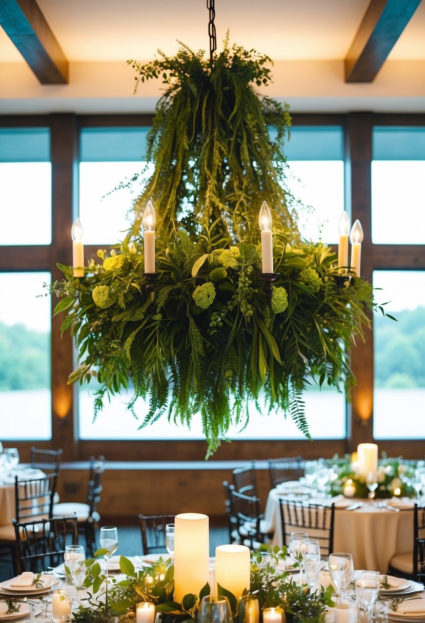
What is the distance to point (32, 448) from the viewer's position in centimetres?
676

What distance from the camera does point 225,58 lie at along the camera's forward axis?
215 cm

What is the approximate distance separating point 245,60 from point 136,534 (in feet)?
16.9

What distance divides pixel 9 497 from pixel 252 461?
2795mm

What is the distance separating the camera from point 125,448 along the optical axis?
738cm

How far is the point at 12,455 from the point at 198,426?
7.60 feet

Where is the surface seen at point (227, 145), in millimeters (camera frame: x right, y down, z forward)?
(47, -527, 2100)

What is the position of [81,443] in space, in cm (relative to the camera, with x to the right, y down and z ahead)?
(-145, 147, 736)

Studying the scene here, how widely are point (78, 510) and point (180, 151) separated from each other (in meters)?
4.36

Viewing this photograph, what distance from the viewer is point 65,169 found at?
23.6ft

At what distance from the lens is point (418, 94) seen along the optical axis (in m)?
6.62

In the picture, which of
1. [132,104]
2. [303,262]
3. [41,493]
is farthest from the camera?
[132,104]

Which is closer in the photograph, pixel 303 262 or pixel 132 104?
pixel 303 262

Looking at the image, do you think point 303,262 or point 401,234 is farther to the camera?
point 401,234

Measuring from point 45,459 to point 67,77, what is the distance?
155 inches

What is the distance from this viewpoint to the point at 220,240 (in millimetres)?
2053

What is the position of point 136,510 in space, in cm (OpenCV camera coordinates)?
(-79, 207, 689)

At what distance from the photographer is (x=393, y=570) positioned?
477cm

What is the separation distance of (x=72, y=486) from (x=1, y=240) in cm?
280

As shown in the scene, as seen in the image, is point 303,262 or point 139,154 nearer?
point 303,262

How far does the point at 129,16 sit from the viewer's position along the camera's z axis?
18.2ft

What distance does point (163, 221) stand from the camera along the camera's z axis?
216 centimetres

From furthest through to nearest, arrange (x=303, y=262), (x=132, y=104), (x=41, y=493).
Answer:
(x=132, y=104) → (x=41, y=493) → (x=303, y=262)
